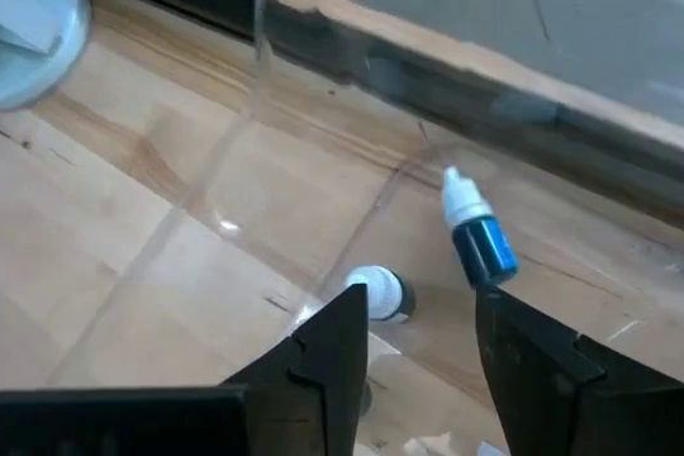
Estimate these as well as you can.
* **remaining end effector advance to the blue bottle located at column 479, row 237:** 3.9 centimeters
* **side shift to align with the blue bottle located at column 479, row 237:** Right by 2.3 centimeters
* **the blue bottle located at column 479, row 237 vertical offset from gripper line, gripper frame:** Up by 0.2 centimeters
